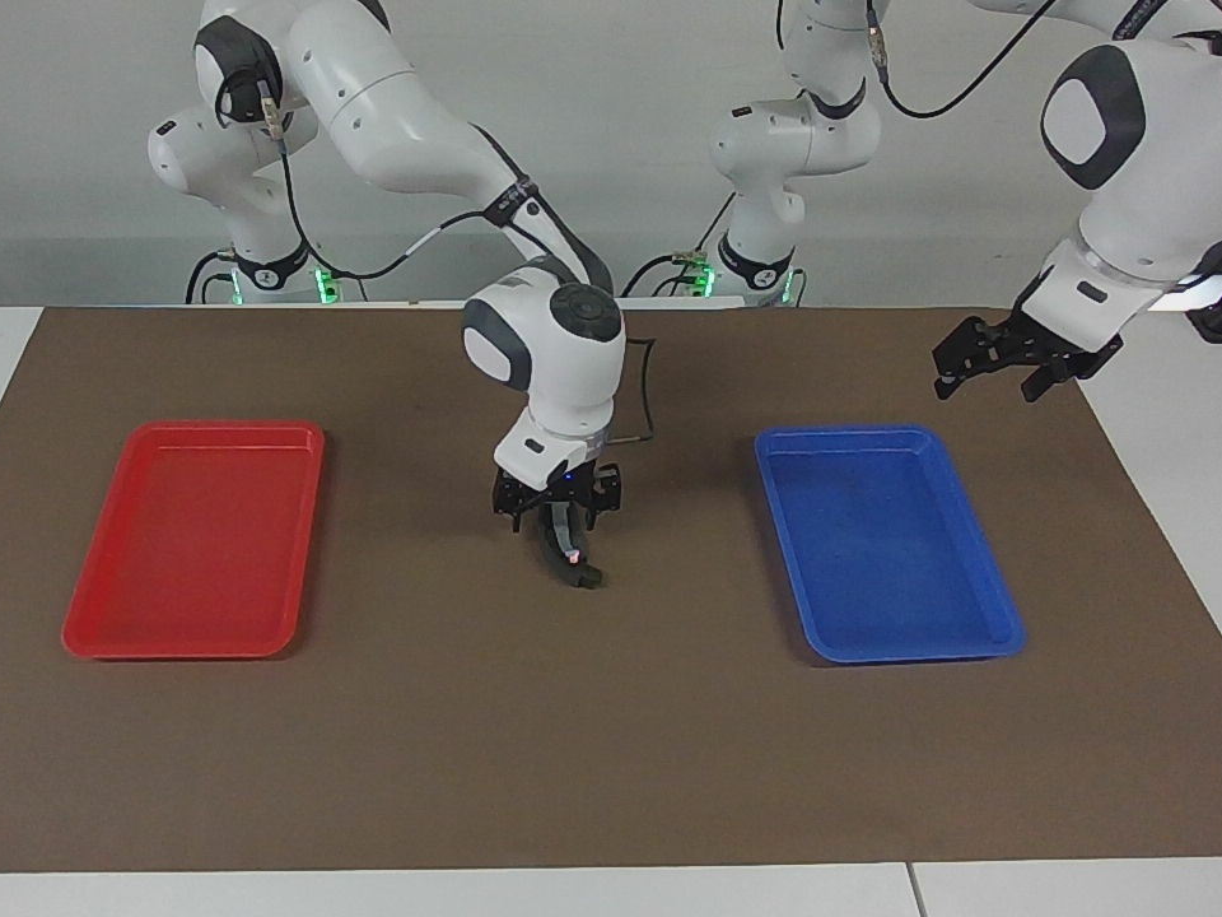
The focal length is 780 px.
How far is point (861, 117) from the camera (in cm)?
109.3
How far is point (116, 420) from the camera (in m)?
1.094
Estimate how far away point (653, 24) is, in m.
1.510
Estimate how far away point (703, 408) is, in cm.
113.3
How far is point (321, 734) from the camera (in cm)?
85.6
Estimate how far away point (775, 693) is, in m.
0.892
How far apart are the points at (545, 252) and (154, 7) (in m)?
1.116
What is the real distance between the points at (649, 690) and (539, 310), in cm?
45.5
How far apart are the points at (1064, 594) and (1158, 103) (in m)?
0.641
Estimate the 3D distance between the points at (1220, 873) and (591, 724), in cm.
65.1
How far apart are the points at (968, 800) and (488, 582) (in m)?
0.571
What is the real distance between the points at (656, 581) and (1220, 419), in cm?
90.5
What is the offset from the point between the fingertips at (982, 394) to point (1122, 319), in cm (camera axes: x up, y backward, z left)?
4.0, 20.5, 1.6
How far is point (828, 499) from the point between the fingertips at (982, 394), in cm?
28.0
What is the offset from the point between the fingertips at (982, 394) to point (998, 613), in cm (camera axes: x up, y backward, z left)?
-25.1, -14.5, -10.6
